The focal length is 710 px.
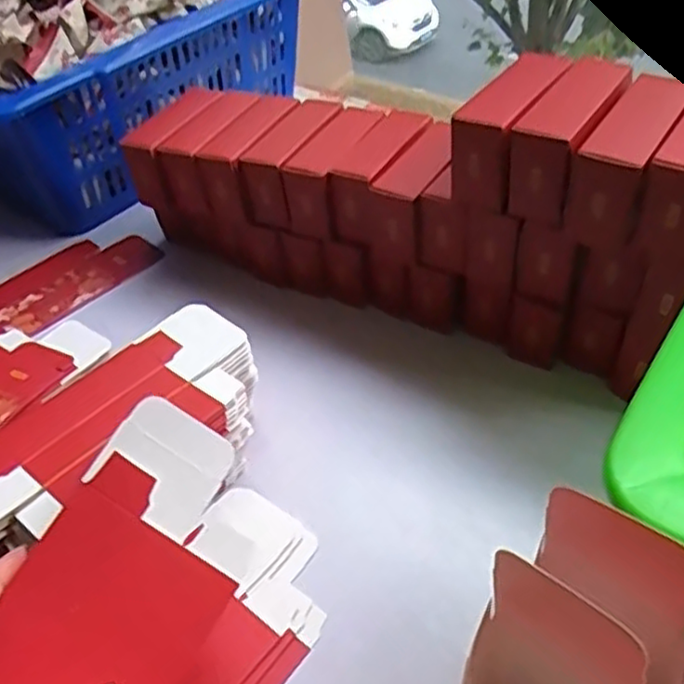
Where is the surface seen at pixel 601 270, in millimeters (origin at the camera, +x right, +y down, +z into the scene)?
(143, -39, 389)

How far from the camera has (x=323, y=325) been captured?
1.620ft

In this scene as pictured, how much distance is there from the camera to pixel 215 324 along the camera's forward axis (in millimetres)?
409

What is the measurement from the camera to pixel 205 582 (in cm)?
29.9

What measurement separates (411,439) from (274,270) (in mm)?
162

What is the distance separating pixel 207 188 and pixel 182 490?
261 millimetres

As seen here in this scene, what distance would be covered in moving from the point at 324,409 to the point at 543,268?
0.16m

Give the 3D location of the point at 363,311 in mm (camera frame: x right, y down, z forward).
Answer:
(15, -21, 500)

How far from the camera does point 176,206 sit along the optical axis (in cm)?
52.1

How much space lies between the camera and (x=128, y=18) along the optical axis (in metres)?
0.59

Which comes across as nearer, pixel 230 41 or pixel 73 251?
pixel 73 251

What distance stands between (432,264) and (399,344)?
6.4 cm

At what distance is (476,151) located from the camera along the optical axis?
0.38 meters

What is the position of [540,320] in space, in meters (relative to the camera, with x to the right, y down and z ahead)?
(0.119, -0.013, 0.423)

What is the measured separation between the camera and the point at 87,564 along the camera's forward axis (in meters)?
0.29

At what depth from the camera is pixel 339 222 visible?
0.47 metres

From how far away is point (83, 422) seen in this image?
0.36 meters

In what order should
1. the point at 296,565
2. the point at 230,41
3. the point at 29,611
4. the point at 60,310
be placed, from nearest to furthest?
the point at 29,611, the point at 296,565, the point at 60,310, the point at 230,41

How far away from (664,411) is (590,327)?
0.18 m

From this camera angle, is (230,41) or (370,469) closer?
(370,469)

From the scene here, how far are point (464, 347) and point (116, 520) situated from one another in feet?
0.85

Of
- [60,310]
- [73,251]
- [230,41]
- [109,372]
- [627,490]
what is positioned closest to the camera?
[627,490]
